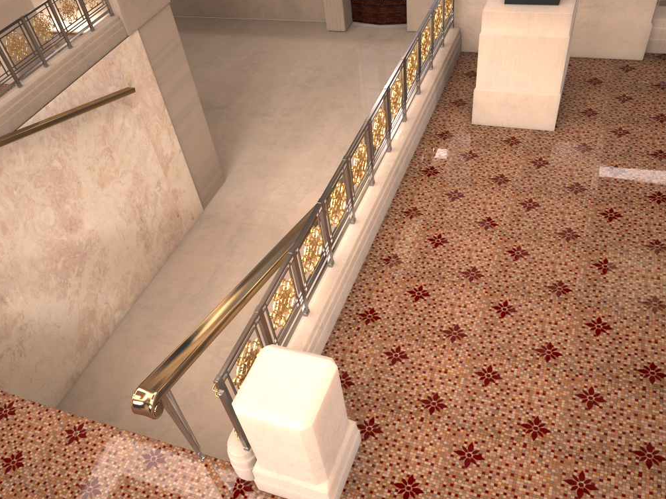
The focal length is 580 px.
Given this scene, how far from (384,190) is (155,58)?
521 cm

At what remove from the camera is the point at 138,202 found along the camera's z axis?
27.2 feet

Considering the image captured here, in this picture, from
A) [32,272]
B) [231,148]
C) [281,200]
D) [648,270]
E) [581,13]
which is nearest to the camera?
[648,270]

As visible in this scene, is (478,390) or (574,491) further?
(478,390)

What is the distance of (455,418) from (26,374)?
5612 mm

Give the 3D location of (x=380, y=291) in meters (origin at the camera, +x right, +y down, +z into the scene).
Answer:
(0.33, 0.29, 4.00)

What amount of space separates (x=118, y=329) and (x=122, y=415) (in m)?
1.47

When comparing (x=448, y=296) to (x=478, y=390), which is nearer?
(x=478, y=390)

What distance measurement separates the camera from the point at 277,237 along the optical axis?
9168 millimetres

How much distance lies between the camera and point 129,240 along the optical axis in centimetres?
821

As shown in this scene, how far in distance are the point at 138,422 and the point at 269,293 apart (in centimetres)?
482

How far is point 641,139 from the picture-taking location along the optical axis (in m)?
4.89

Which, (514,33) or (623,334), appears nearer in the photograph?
(623,334)

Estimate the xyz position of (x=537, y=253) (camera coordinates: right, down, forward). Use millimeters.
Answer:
(1427, 28, 4090)

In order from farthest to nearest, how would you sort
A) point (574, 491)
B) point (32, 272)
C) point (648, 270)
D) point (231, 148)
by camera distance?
point (231, 148), point (32, 272), point (648, 270), point (574, 491)

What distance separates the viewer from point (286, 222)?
30.9 ft

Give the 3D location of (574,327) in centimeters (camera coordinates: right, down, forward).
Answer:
(149, 48, 358)

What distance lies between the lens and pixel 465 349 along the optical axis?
3558 millimetres

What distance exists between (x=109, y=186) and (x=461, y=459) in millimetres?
6220

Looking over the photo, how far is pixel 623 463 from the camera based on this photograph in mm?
2909

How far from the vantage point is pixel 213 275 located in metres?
8.71

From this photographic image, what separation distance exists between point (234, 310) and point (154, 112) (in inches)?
235

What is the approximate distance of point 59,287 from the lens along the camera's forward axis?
7.11 m
